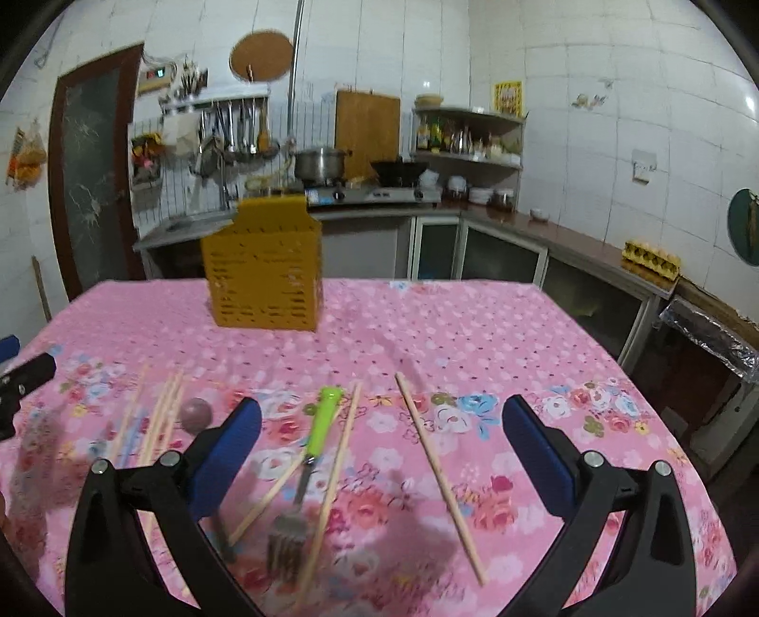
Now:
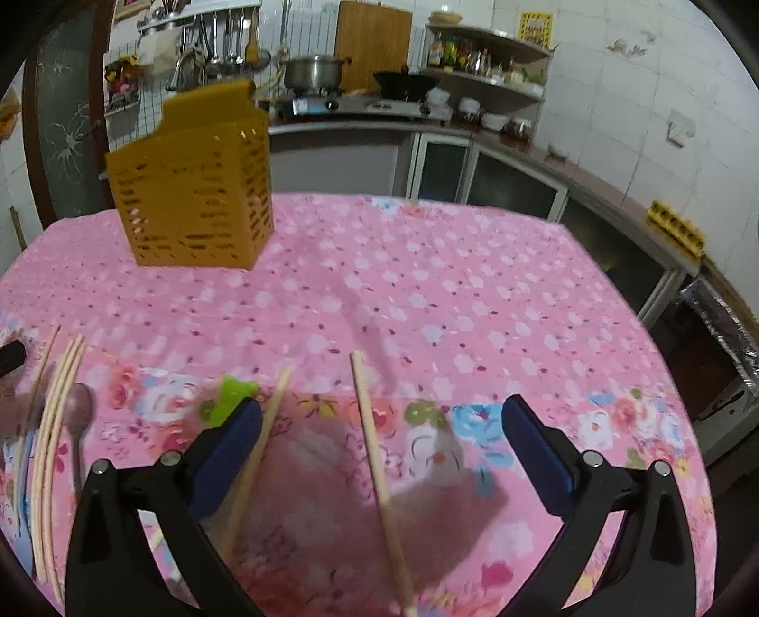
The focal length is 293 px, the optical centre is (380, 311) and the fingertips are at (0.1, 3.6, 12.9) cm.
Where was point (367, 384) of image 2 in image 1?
[408, 388]
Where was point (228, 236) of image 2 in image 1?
[302, 308]
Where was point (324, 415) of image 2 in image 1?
[385, 404]
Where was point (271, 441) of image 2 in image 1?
[356, 420]
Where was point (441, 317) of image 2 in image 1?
[446, 353]
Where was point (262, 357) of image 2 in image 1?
[340, 379]
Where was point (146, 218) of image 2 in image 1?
[236, 290]
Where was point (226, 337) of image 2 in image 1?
[312, 370]
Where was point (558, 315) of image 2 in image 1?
[526, 346]
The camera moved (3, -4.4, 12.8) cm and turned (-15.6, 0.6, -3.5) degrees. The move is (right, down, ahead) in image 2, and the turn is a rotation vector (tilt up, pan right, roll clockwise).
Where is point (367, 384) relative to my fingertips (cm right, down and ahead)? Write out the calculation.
In image 1: (408, 388)
Lens distortion: small
Corrected for the turn = (408, 388) rotated by (15.6, -0.6, 3.5) degrees = (402, 308)
Shift in y = 308 - 384 = -76 px
Pixels from centre = 308 - 311 = -3 px
Depth = (focal length · move down - pixels from centre · move ahead) / shift = (293 · (-4.4) - (-3) · 12.8) / (-76) = (-1289.2 - (-38.4)) / (-76) = -1250.8 / (-76) = 16.5 cm
Right of the camera = (x - centre x) · depth / focal length = (367 - 380) · 16.5 / 293 = -0.7 cm
Down from the camera = (y - centre y) · depth / focal length = (384 - 311) · 16.5 / 293 = 4.1 cm
From the fingertips = (right, down, depth) - fingertips = (-0.7, 4.1, 16.5) - (0.1, 3.6, 12.9) = (-0.8, 0.5, 3.6) cm
Would closing now pinch that exact spot? no
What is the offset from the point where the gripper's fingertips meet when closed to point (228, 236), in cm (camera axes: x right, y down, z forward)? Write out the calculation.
In image 1: (302, 308)
Lens distortion: too large to triangulate
Estimated depth ≈ 22.0 cm
Right of the camera ≈ -13.0 cm
Down from the camera ≈ -6.5 cm
From the fingertips = (right, down, depth) - fingertips = (-13.0, -6.5, 22.0) - (0.1, 3.6, 12.9) = (-13.1, -10.1, 9.1) cm
Would closing now pinch that exact spot? no
